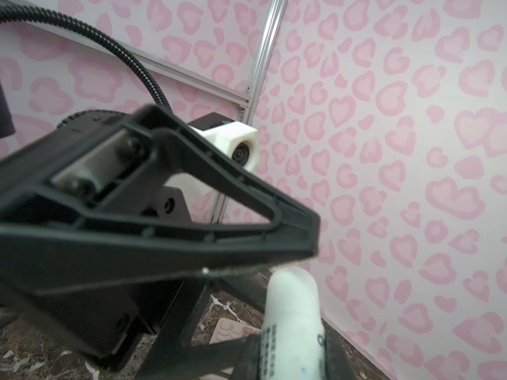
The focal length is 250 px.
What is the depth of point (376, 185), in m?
0.572
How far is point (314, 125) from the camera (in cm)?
66.8
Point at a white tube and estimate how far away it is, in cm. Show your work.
Pixel: (292, 334)
Opposite edges: (260, 340), (324, 336)
Apparent size = √((324 - 260)² + (340 - 336)²) = 64 px
True size ≈ 2.2 cm
Distance from the camera = focal length × true size / apparent size = 250 × 2.2 / 64 = 8.6 cm
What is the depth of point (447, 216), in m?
0.492
